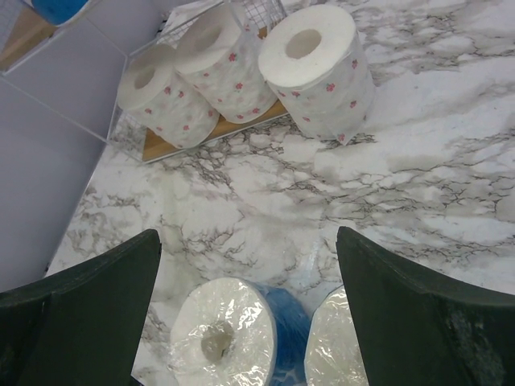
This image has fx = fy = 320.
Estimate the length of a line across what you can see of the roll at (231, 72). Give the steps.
True size ≈ 15.3 cm
Edges: (197, 19), (259, 115)
Size in pixels = √((259 - 197)² + (115 - 19)²) = 114 px
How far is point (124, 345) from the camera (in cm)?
10.8
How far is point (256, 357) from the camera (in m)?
0.249
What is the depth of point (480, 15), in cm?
37.3
